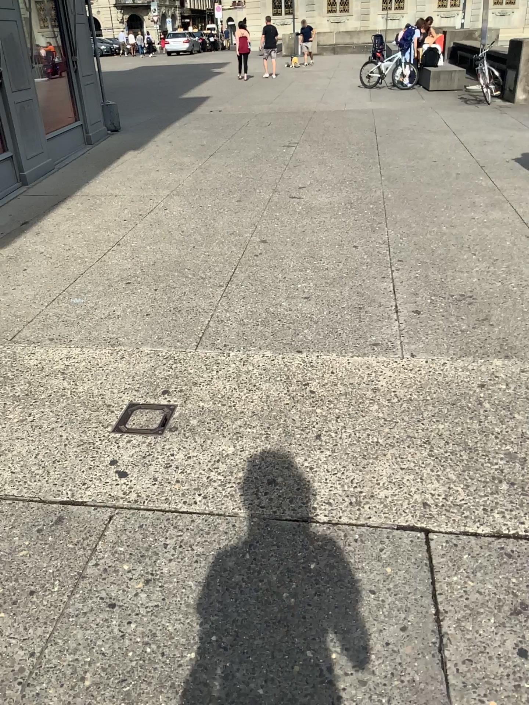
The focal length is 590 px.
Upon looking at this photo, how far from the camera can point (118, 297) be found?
3.95 m

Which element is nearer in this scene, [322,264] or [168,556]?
[168,556]

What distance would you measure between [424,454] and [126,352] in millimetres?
1738

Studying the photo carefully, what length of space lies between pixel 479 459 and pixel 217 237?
3.13 meters

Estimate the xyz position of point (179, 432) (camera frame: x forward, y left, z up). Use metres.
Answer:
(2.64, 0.38, -0.39)

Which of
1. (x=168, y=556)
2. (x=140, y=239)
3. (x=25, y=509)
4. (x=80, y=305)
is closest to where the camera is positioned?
(x=168, y=556)

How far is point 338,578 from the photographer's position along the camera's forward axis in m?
1.85

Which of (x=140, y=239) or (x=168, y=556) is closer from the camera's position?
(x=168, y=556)

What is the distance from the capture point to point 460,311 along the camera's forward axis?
3541mm

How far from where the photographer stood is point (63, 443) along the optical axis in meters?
2.58

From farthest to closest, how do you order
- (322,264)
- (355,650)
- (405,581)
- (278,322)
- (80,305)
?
(322,264) → (80,305) → (278,322) → (405,581) → (355,650)

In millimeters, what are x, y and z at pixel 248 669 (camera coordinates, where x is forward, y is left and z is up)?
(1595, 42, -884)

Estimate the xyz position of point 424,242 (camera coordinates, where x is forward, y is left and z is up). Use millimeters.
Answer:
(4535, -1246, 794)

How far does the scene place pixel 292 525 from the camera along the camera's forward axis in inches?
81.4

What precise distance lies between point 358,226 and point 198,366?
2369 mm

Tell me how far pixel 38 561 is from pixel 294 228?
11.7 ft

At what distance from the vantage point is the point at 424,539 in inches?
77.9

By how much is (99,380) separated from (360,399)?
135cm

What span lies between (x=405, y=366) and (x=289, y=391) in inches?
24.8

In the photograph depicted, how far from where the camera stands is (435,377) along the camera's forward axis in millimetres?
2918

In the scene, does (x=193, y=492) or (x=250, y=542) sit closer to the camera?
(x=250, y=542)

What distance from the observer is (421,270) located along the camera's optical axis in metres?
4.10

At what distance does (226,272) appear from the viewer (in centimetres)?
423
